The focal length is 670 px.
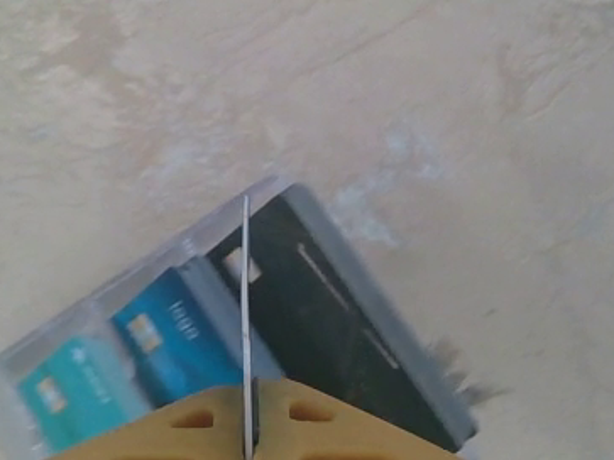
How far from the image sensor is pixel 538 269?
11.27 inches

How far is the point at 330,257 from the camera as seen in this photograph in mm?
193

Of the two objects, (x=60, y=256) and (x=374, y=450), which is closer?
(x=374, y=450)

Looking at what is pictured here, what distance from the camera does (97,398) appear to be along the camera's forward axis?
198mm

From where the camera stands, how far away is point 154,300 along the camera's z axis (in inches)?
7.86

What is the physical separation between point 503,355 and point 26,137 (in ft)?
0.681

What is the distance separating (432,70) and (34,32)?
174mm

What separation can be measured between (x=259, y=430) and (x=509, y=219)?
0.232 meters

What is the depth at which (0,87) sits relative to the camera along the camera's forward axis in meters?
0.257

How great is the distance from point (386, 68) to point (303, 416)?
9.22 inches

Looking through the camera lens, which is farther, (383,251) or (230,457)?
(383,251)

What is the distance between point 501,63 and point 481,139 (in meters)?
0.041

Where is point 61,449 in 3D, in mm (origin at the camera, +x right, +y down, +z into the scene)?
(-76, 67, 205)

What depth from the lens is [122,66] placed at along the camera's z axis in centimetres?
27.0

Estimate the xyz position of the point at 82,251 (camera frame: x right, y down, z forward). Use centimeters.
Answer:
(-8.6, 0.8, 24.9)

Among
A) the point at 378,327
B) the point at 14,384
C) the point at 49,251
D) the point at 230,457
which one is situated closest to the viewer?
the point at 230,457

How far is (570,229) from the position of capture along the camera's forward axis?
11.58 inches

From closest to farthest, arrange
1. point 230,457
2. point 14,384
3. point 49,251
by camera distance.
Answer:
point 230,457, point 14,384, point 49,251

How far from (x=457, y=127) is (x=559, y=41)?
7.2 cm

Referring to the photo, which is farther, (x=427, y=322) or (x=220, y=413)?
(x=427, y=322)

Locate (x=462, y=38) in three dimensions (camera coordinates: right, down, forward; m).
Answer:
(0.071, -0.089, 0.307)

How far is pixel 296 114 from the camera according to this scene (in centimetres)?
28.1

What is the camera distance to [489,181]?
0.292m
